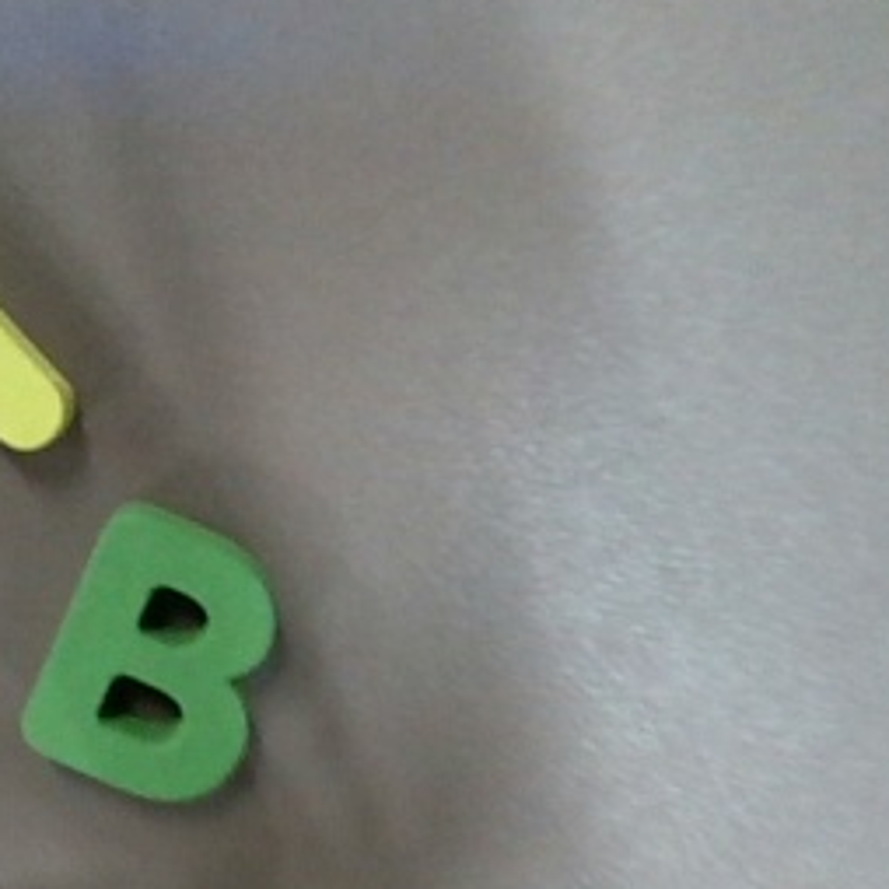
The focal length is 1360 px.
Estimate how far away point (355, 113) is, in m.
0.143
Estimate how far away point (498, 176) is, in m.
0.145
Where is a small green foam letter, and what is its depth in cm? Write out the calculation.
Location: (138, 708)
Edge pixels: (113, 782), (218, 538)
Span in the image = √((218 − 113)² + (782 − 538)²) = 266 px
Actual span ≈ 3.1 cm
Depth = focal length × actual span ÷ span in the image = 1360 × 3.1 ÷ 266 = 15.8 cm
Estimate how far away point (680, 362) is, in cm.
14.9
